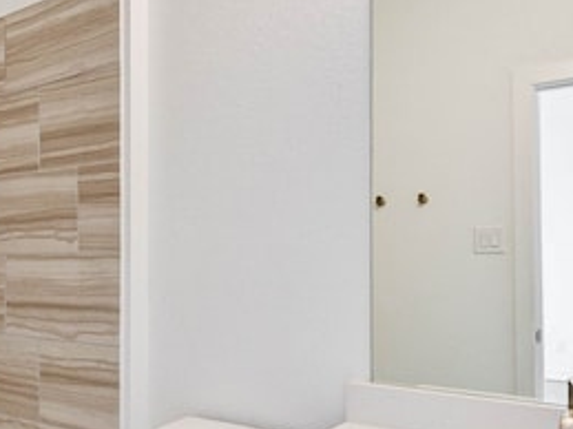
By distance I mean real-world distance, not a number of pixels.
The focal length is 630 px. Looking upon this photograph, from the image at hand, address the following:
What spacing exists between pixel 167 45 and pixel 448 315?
1.17 meters

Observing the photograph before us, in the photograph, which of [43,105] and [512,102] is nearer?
[512,102]

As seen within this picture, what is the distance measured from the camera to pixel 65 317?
2038 millimetres

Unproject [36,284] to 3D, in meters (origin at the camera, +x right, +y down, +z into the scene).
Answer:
(-0.88, 0.25, 2.12)

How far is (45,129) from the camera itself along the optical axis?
2145mm

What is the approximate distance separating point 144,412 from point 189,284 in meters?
0.44

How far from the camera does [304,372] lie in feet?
5.47

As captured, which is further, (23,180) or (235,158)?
(23,180)

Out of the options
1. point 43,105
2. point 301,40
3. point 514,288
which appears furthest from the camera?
point 43,105

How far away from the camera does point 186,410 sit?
1.86 m

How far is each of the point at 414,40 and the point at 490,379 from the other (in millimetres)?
802

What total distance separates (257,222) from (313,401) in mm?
508

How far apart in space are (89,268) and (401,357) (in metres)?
1.04

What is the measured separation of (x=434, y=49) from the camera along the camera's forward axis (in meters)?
1.57

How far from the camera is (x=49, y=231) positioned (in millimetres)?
2106

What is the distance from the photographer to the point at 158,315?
195 cm

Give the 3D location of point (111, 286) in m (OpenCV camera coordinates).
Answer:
(-0.56, 0.23, 1.95)

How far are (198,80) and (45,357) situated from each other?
106cm

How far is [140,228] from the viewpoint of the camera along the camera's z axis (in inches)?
76.7

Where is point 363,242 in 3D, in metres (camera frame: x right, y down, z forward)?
(0.18, 0.08, 1.61)

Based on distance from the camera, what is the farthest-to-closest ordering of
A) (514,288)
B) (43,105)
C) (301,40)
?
(43,105) > (301,40) > (514,288)

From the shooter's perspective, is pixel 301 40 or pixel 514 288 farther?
pixel 301 40

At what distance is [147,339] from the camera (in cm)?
195
